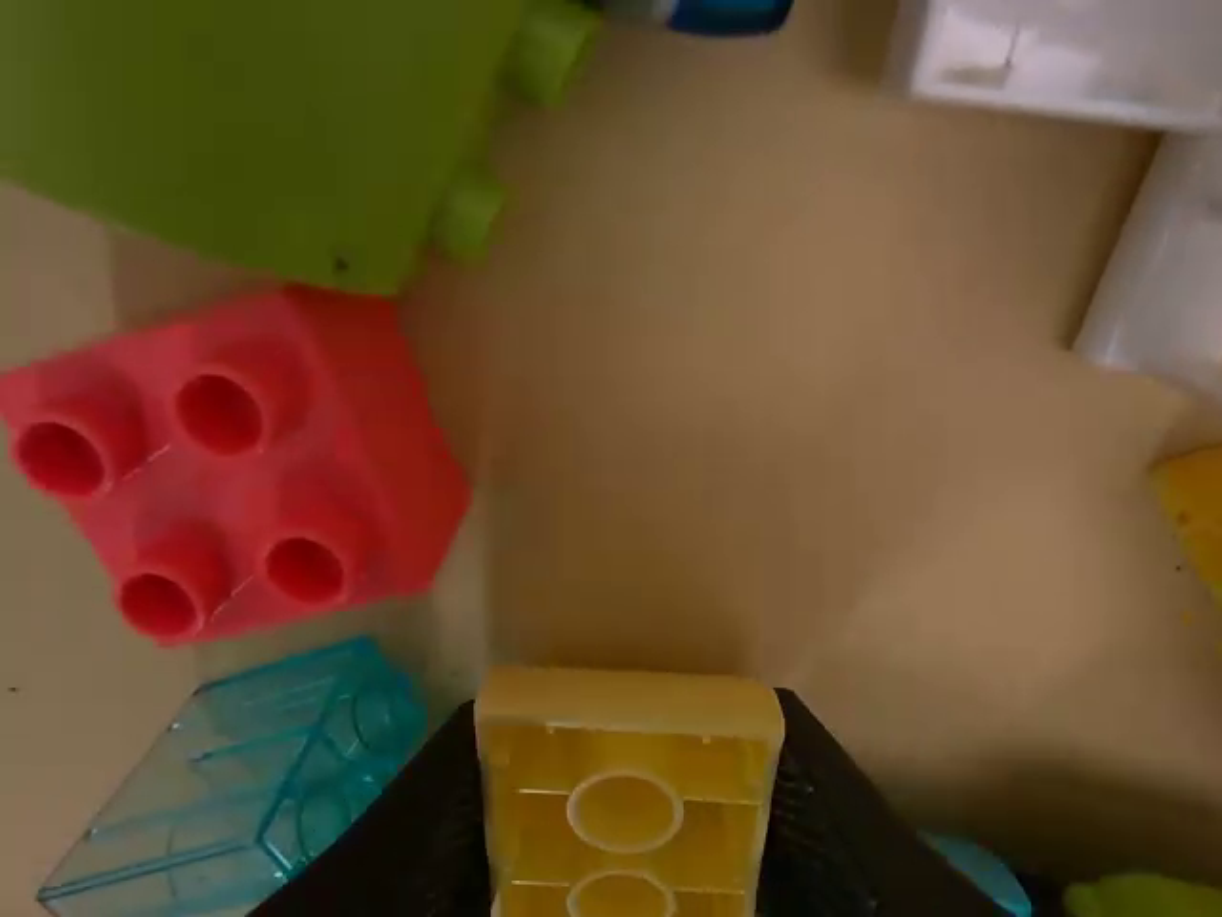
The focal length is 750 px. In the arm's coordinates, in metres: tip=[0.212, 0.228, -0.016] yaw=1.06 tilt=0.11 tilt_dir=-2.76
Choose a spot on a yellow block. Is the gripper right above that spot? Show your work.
Yellow block: at (627, 810)
Going straight down, the gripper lands at: (631, 736)
Error right in the picture ≈ 0.001 m
Error up in the picture ≈ 0.000 m
Picture right, in the arm's axes = (cos(yaw), sin(yaw)) = (cos(1.06), sin(1.06)) = (0.489, 0.872)
Picture up, in the arm's axes = (-sin(yaw), cos(yaw)) = (-0.872, 0.489)
Move = error right · picture right + error up · picture up = 0.001 · (0.489, 0.872) + 0.000 · (-0.872, 0.489) = (0.000, 0.001) m
Target = tip + move = (0.212, 0.228) + (0.000, 0.001) = (0.212, 0.229) m
Length of the move = √(0.000² + 0.001²) = 0.001 m
Lined up (within 0.02 m)? 0.001 < 0.02, so yes
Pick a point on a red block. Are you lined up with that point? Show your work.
Red block: at (258, 459)
Going straight down, the gripper lands at: (631, 736)
Error right in the picture ≈ -0.033 m
Error up in the picture ≈ 0.043 m
Picture right, in the arm's axes = (cos(yaw), sin(yaw)) = (cos(1.06), sin(1.06)) = (0.489, 0.872)
Picture up, in the arm's axes = (-sin(yaw), cos(yaw)) = (-0.872, 0.489)
Move = error right · picture right + error up · picture up = -0.033 · (0.489, 0.872) + 0.043 · (-0.872, 0.489) = (-0.054, -0.008) m
Target = tip + move = (0.212, 0.228) + (-0.054, -0.008) = (0.158, 0.220) m
Length of the move = √((-0.054)² + (-0.008)²) = 0.055 m
Lined up (within 0.02 m)? 0.055 ≥ 0.02, so no
